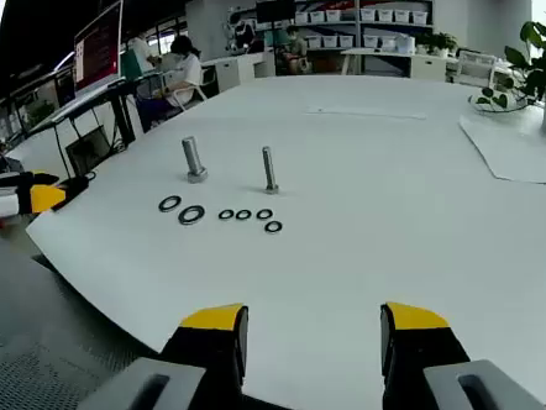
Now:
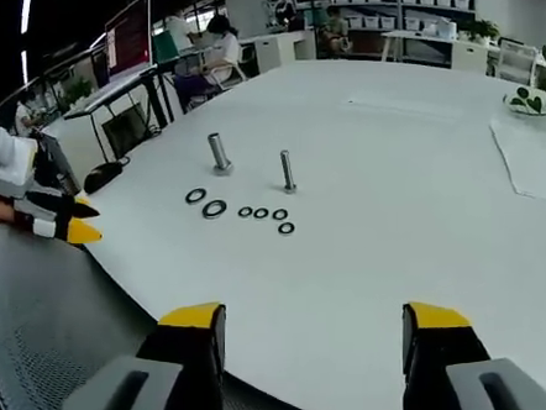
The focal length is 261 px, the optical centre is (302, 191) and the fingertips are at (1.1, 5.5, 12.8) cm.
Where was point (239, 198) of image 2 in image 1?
[217, 202]
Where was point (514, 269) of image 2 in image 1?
[507, 243]
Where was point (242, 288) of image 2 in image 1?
[232, 290]
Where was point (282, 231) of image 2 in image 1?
[268, 230]
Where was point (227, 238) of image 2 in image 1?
[208, 243]
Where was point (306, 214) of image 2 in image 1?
[292, 212]
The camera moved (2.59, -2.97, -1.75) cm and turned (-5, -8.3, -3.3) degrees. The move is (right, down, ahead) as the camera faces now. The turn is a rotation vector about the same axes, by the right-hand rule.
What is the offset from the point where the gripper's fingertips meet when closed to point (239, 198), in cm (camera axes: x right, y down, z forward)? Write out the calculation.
Same point in image 1: (217, 202)
Lens distortion: small
With the camera's turn undone = (217, 202) rotated by (5, 8.3, 3.3) degrees = (257, 176)
Parallax in y = 176 - 198 = -22 px
Pixels from centre = 176 - 191 = -15 px
Depth = (focal length * move down - pixels from centre * move ahead) / parallax = (261 * (-2.97) - (-15) * (-1.75)) / (-22) = (-775.17 - 26.25) / (-22) = -801.42 / (-22) = 36.4 cm
Right of the camera: about -9.1 cm
Down from the camera: about 0.9 cm
From the fingertips = (right, down, depth) - fingertips = (-9.1, 0.9, 36.4) - (1.1, 5.5, 12.8) = (-10.2, -4.6, 23.6) cm
If I closed now, would that point be between the fingertips? no
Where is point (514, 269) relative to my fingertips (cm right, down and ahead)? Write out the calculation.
Same point in image 1: (507, 243)
Lens distortion: large, but it has little effect on this depth
With the camera's turn undone = (507, 243) rotated by (5, 8.3, 3.3) degrees = (569, 239)
Parallax in x = 569 - 514 = 55 px
Pixels from centre = 569 - 302 = 267 px
Depth = (focal length * move right - pixels from centre * move ahead) / parallax = (261 * 2.59 - 267 * (-1.75)) / 55 = (675.99 - (-467.25)) / 55 = 1143.24 / 55 = 20.8 cm
Right of the camera: about 23.3 cm
Down from the camera: about 8.6 cm
From the fingertips = (right, down, depth) - fingertips = (23.3, 8.6, 20.8) - (1.1, 5.5, 12.8) = (22.2, 3.1, 8.0) cm
If I closed now, would that point be between the fingertips? no
